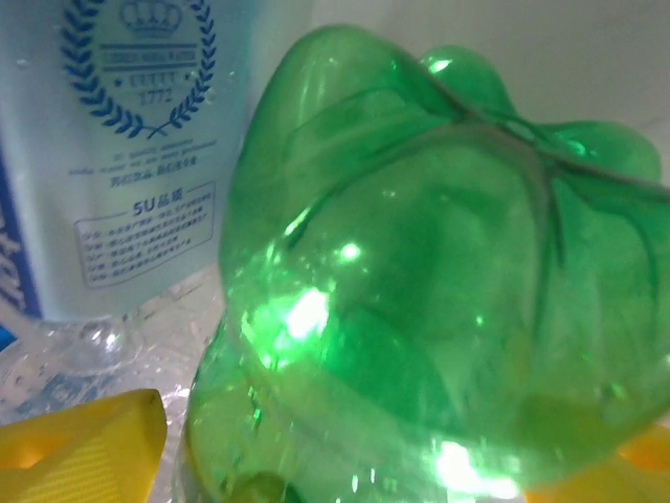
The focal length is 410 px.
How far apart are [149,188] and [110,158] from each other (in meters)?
0.010

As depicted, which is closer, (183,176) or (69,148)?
(69,148)

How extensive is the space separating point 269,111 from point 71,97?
4.8 centimetres

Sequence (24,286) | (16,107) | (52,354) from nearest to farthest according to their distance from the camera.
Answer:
(16,107)
(24,286)
(52,354)

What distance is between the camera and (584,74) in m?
0.068

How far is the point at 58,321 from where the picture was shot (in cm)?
8.9

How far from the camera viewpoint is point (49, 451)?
0.069 meters

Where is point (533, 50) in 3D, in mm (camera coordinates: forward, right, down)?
(70, 34, -35)

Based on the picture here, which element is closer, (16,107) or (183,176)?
(16,107)

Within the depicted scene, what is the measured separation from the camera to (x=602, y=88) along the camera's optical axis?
68mm

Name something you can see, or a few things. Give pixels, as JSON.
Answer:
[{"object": "green bottle", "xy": [418, 293]}]

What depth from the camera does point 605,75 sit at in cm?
6.7

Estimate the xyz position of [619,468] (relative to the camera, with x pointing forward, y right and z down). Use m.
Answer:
(0.060, 0.042, 0.031)

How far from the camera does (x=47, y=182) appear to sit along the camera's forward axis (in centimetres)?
7.0

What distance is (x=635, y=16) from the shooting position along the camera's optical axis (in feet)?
0.203

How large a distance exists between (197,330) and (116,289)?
0.257 ft

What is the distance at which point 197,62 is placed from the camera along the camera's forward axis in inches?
3.07

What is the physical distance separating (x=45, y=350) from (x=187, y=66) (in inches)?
6.15
